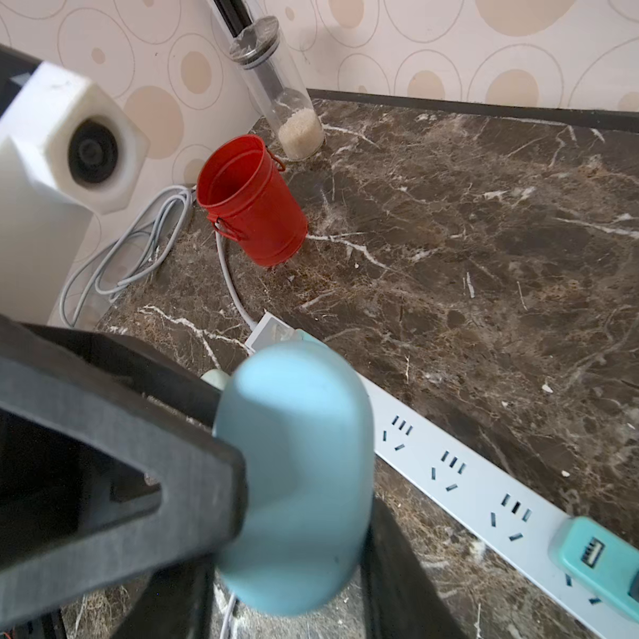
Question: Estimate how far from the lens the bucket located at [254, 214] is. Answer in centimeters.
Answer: 39.9 cm

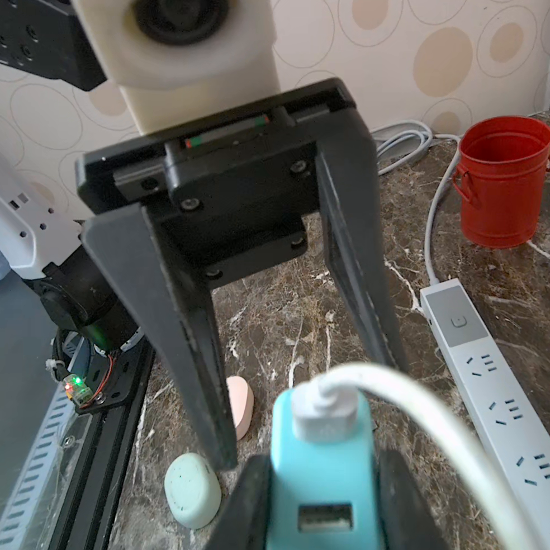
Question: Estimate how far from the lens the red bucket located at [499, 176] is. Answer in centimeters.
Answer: 40.1 cm

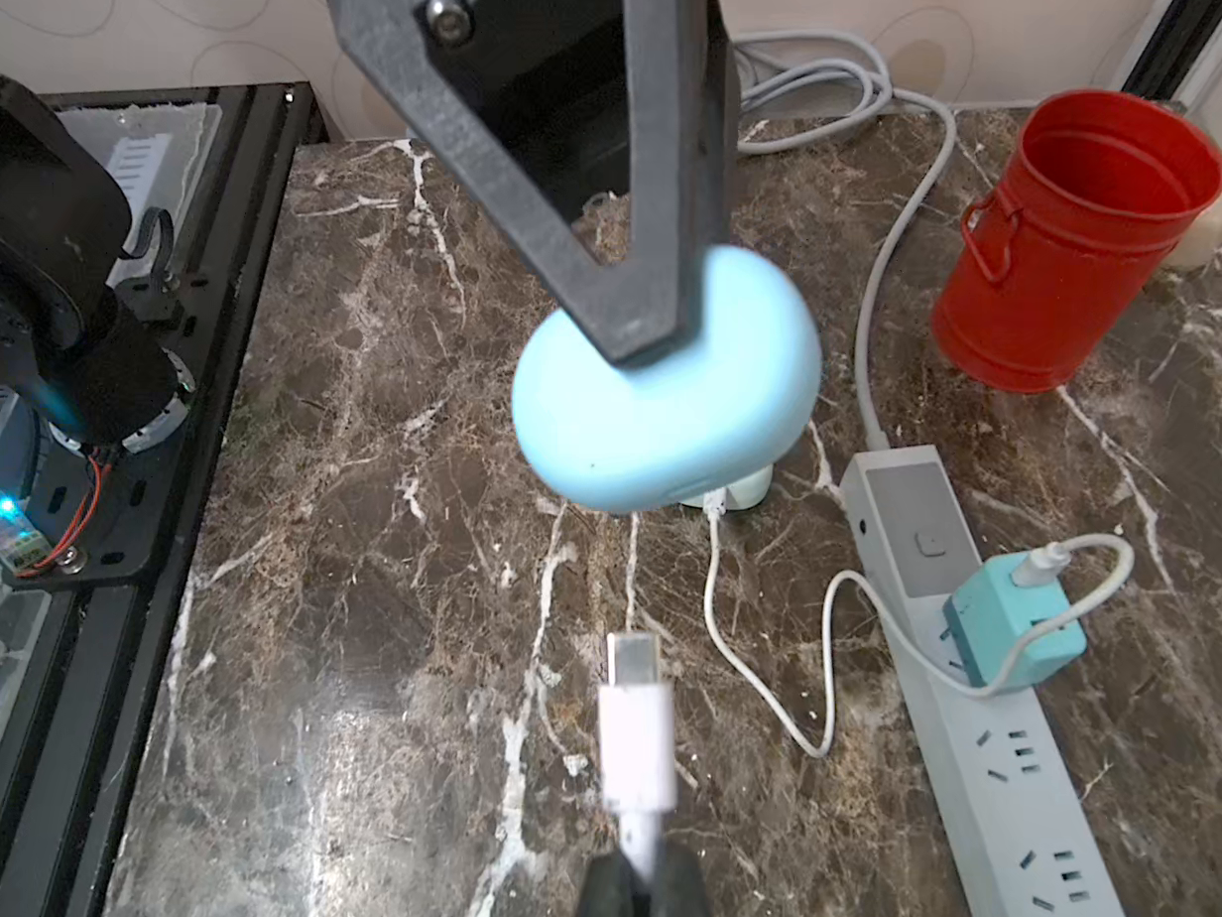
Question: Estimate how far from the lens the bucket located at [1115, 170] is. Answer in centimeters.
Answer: 36.2 cm

